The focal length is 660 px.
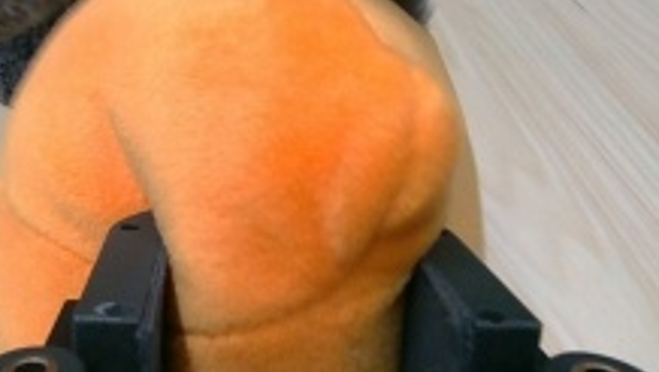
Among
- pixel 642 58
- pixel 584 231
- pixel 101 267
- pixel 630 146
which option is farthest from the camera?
pixel 642 58

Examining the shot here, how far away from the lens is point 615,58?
351 millimetres

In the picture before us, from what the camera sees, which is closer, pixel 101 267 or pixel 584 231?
pixel 101 267

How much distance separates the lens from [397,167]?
3.37 inches

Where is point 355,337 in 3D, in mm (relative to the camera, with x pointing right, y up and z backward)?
(3, -20, -87)

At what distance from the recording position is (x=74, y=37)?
0.111 m

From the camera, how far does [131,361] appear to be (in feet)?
0.227

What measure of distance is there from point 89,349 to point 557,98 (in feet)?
0.953

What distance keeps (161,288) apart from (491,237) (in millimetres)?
198

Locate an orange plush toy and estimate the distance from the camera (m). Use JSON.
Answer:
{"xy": [252, 155], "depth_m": 0.081}

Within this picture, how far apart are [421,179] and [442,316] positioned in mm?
18

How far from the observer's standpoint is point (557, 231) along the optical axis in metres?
0.266

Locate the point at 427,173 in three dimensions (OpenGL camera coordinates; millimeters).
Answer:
(12, 1, -88)

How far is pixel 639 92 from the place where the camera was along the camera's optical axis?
1.095 ft

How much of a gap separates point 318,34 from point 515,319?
0.041 m

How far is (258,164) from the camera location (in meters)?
0.081

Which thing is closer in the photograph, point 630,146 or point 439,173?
point 439,173

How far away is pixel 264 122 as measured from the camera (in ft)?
0.267
